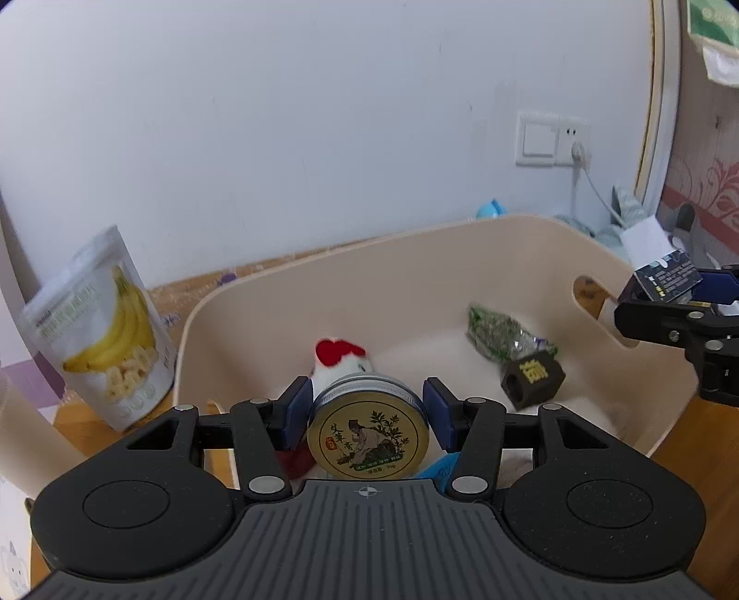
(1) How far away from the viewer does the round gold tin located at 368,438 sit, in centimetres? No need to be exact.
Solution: The round gold tin located at 368,438 is at a depth of 12 cm.
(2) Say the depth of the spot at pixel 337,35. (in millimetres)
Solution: From the viewpoint of this photo, the spot at pixel 337,35 is 307 mm away.
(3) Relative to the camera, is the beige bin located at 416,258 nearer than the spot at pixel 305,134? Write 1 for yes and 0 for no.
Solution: 1
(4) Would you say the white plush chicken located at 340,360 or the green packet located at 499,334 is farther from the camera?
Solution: Of the white plush chicken located at 340,360 and the green packet located at 499,334, the camera is farther from the green packet.
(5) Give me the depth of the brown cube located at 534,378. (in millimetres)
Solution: Measured from the camera, the brown cube located at 534,378 is 234 mm away.
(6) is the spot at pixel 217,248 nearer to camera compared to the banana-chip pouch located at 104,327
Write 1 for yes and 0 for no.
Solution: 0
